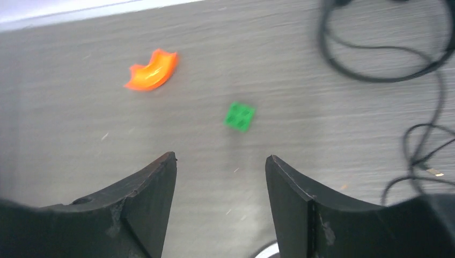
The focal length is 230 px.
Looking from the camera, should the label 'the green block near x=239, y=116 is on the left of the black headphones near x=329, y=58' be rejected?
No.
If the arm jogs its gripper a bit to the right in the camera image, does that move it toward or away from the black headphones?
Toward.
